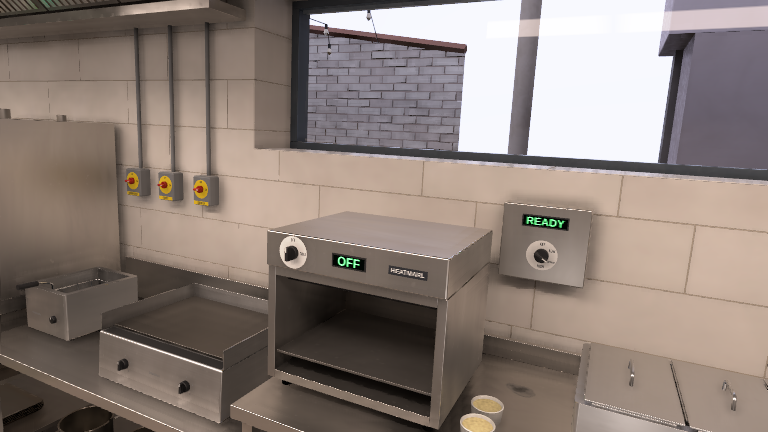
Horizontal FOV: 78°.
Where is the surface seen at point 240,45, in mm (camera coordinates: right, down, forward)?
(-592, -703, 1956)

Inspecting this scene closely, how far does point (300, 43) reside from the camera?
2.133 metres

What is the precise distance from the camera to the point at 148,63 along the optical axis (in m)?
2.198

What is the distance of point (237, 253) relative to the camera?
6.923ft

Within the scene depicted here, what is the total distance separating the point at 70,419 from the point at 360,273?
1805mm

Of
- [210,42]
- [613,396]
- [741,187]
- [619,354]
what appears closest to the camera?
[613,396]

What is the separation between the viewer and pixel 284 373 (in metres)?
1.338

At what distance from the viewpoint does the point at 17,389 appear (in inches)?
95.10

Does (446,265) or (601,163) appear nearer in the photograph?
(446,265)

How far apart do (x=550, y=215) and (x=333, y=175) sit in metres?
0.823

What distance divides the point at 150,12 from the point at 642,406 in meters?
2.087

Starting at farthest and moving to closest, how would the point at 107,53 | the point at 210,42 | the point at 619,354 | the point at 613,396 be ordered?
the point at 107,53 > the point at 210,42 > the point at 619,354 > the point at 613,396

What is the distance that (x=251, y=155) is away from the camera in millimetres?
2005

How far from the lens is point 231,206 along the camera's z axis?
209.0 centimetres

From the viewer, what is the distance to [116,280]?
2.032 meters

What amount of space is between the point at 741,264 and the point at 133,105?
2485mm

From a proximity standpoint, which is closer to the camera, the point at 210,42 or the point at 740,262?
the point at 740,262

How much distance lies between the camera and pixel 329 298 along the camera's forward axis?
1.586 metres

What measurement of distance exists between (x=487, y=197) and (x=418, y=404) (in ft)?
2.339

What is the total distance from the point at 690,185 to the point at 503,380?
0.784 m

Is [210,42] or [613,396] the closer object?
[613,396]

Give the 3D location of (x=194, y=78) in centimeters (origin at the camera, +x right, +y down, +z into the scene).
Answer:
(-83.4, -60.5, 208.7)

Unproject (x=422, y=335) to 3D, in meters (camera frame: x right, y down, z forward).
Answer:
(0.121, 0.377, 1.495)
